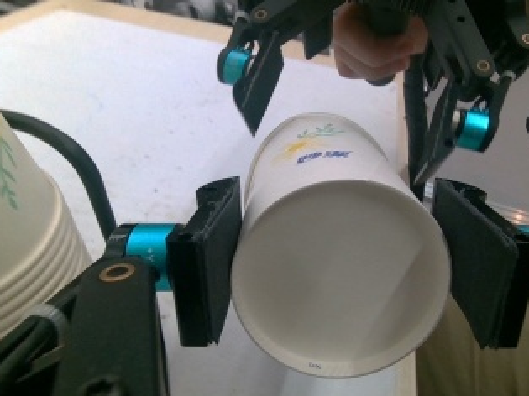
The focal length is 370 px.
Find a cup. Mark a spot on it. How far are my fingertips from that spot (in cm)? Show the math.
Where the fingertips would meet: pixel (335, 225), depth ≈ 11.4 cm
Cup: pixel (341, 262), depth ≈ 8.7 cm
Forward = object depth − fingertip depth = 8.7 − 11.4 = -2.7 cm
Right of the fingertips ≈ -0.1 cm
Down from the fingertips ≈ 0.7 cm
Distance = √(forward² + right² + down²) = √((-2.7)² + (-0.1)² + 0.7²) = 2.8 cm
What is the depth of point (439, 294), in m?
0.088
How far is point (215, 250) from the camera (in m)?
0.081
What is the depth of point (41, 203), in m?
0.120
